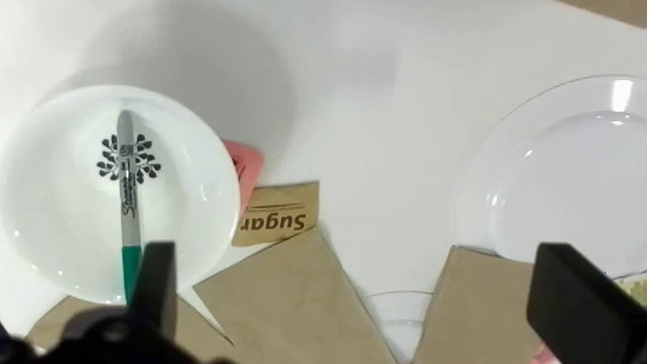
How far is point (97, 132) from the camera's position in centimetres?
42.6

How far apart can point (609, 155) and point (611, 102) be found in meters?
0.04

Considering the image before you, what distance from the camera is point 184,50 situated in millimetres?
421

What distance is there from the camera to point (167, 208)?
0.46 m

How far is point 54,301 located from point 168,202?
0.418 feet

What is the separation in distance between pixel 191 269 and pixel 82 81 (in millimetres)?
143

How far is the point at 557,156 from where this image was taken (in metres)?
0.51

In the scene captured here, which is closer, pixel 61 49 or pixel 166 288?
pixel 166 288

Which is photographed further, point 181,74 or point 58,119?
point 181,74

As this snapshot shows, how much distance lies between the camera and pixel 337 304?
0.53m

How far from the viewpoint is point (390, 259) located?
0.52 m

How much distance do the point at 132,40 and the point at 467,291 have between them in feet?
1.06

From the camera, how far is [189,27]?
16.35 inches

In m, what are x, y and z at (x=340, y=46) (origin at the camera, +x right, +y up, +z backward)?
(0.010, 0.089, -0.440)

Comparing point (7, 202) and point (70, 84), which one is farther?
point (70, 84)

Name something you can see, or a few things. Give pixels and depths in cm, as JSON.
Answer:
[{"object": "sugar packet", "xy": [280, 214], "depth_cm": 47.8}, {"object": "bowl", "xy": [52, 199], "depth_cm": 41.8}, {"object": "pen", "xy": [128, 199], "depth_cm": 42.8}]

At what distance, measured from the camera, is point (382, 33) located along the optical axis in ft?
1.45

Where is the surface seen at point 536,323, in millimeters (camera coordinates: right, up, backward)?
(50, -34, -167)
